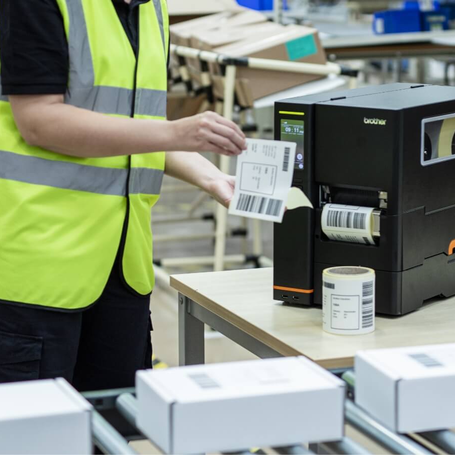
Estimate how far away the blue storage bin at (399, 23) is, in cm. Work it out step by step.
Edge pixels: (372, 22), (420, 20)
Actual span ≈ 28.4 cm
Span in the image = √((420 − 372)² + (22 − 20)²) = 48 px
Focal length ≈ 1080 px
Distance from the camera = focal length × actual span / span in the image = 1080 × 28.4 / 48 = 639.0 cm
